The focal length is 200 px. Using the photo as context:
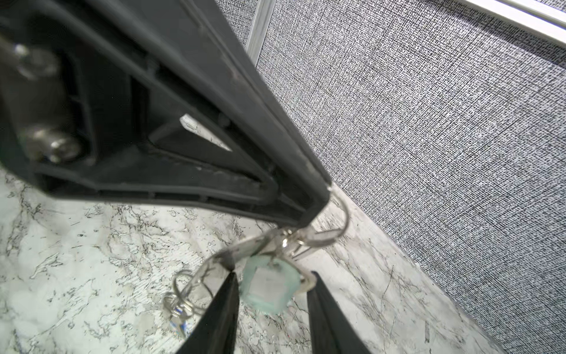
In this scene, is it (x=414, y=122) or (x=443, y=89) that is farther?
(x=414, y=122)

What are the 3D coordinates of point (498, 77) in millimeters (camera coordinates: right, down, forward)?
(438, -169, 386)

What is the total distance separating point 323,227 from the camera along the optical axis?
47.4 centimetres

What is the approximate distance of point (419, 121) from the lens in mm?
487

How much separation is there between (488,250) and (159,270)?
679 millimetres

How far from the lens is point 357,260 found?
447 mm

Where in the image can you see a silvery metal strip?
[245,249]

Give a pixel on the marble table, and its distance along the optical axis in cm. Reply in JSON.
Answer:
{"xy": [77, 260], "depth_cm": 25.7}

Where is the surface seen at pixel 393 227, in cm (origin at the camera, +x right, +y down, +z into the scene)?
(34.8, 15.7, 57.5)

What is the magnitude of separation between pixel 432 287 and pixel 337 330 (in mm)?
608

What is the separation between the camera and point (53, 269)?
9.57 inches

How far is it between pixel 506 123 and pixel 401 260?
35.0 centimetres

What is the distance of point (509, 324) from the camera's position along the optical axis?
45.3cm

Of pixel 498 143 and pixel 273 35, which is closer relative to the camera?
pixel 498 143

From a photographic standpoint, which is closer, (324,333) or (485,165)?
(324,333)

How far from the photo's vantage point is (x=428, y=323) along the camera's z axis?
410 mm

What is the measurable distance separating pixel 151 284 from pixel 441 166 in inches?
24.81

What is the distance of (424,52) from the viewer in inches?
17.64

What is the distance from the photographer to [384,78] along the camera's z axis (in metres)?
0.51
